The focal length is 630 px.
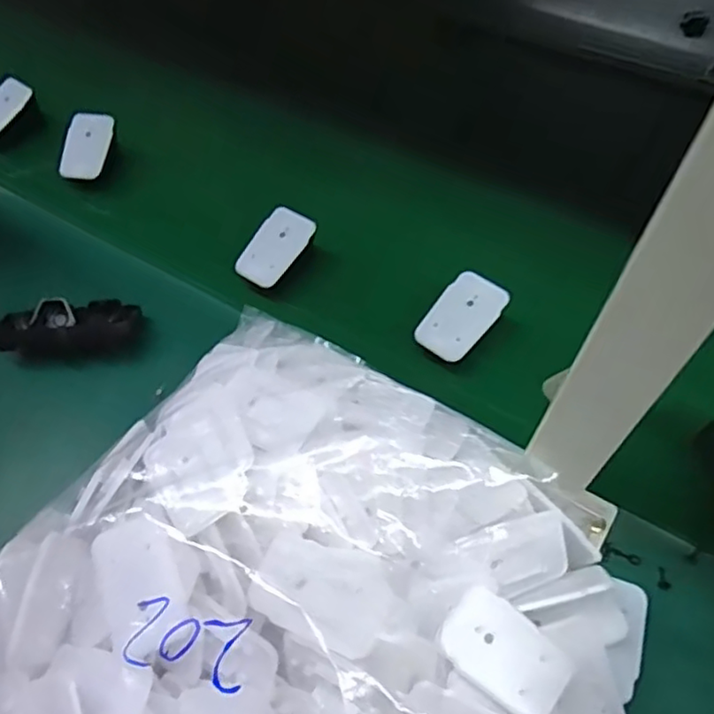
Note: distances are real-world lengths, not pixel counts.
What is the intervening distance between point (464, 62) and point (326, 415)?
67.62 inches

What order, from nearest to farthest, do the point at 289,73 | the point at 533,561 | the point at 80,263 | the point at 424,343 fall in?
the point at 533,561 → the point at 424,343 → the point at 80,263 → the point at 289,73

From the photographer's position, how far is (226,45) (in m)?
1.806

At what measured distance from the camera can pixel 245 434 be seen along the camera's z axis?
35.8 cm

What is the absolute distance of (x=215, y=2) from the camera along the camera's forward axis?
1721 mm

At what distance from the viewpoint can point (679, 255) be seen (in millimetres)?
239

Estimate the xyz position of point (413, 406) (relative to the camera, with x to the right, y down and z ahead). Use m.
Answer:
(0.034, 0.031, 0.393)

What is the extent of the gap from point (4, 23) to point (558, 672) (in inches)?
62.82

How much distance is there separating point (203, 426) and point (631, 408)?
22.5cm

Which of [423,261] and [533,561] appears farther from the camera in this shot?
[423,261]

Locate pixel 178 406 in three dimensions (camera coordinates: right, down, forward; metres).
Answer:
(-0.112, 0.031, 0.384)

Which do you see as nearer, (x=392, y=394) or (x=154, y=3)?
(x=392, y=394)

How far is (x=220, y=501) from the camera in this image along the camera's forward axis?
32.5 cm

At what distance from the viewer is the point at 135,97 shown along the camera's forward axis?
67.81 inches

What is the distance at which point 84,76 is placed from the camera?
1.590 meters

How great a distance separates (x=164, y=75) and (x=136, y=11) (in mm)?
165

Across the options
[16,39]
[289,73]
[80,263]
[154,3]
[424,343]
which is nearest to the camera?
[424,343]

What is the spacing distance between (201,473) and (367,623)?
0.117 meters

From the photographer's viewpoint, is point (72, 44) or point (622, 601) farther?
point (72, 44)

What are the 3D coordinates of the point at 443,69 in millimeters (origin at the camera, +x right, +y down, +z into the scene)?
(232, -786, 1847)

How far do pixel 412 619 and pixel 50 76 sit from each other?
1.618 metres

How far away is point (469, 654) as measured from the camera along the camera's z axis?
0.321m

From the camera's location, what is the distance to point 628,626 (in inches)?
13.91
